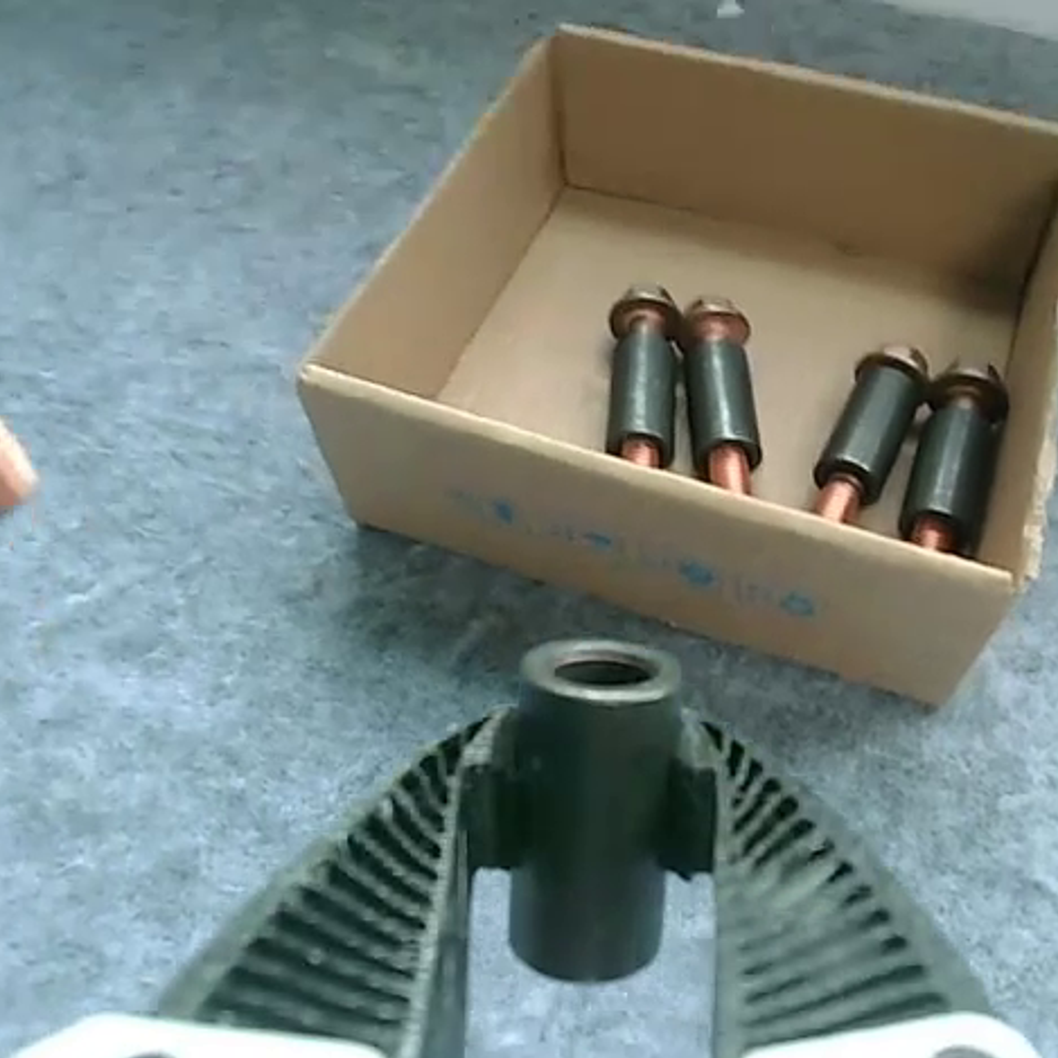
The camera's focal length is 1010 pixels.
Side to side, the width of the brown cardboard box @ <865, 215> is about 16 cm.
